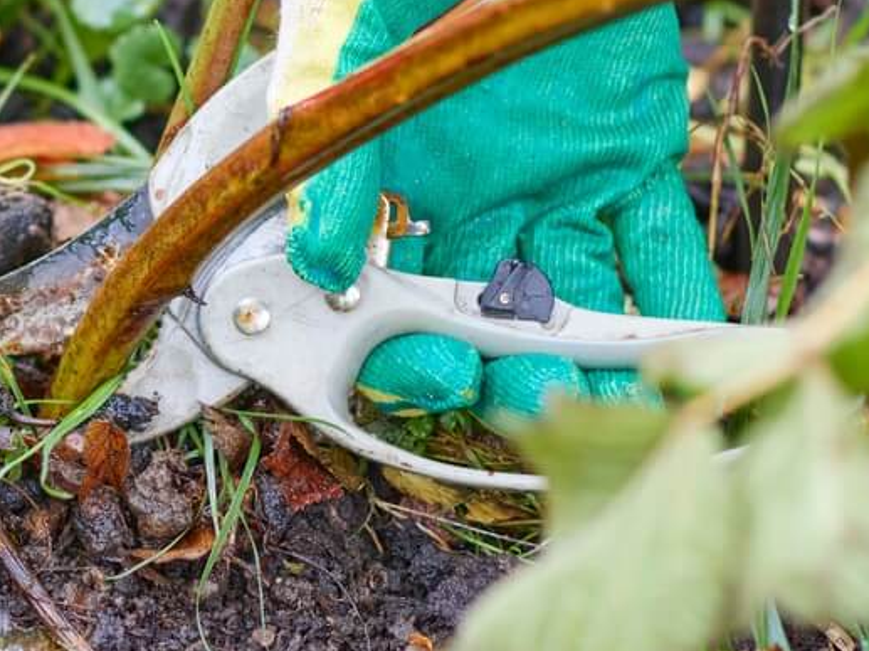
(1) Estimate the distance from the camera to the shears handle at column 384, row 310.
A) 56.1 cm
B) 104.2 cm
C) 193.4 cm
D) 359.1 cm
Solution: A
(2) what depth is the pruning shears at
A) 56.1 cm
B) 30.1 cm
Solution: A
